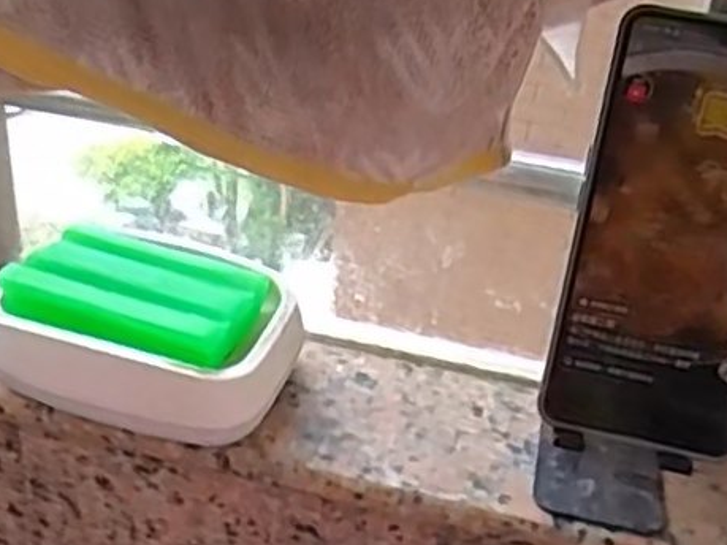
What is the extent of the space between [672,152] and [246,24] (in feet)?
0.543

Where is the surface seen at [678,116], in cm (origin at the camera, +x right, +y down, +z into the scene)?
(11.8, -5.8, 36.2)

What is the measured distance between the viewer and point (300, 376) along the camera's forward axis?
0.459 m

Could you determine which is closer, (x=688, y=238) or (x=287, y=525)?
(x=688, y=238)

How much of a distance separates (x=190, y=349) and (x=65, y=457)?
103mm

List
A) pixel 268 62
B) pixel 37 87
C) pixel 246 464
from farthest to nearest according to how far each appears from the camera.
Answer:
pixel 246 464
pixel 37 87
pixel 268 62

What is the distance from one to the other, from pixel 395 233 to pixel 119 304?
0.425 ft

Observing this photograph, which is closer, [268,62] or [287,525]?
[268,62]

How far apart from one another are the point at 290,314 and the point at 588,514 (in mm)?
155

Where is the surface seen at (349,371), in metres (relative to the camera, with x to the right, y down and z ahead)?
(-0.007, 0.048, 0.467)

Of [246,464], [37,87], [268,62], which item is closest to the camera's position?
[268,62]

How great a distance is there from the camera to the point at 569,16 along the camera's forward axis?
366mm

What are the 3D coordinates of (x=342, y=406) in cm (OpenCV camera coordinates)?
(-1.0, 6.2, 44.8)

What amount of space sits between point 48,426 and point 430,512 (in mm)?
177

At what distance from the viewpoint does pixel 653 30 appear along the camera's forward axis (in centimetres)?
36.0

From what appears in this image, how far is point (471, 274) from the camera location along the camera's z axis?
0.452 m

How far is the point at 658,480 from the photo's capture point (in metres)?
0.422

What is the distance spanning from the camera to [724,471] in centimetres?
43.6

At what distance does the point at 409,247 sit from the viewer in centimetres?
45.2

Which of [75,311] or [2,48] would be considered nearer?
[2,48]

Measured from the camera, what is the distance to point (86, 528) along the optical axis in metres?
0.481

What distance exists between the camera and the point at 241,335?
0.414 meters

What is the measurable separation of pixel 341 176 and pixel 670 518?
200 mm
